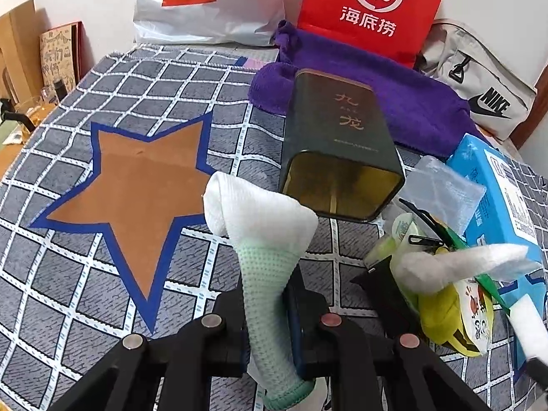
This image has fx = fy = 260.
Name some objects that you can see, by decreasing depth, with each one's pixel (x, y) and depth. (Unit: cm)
purple towel: [422, 113]; 33.0 cm
clear plastic bag: [452, 199]; 21.7 cm
black metal tin: [340, 159]; 14.7 cm

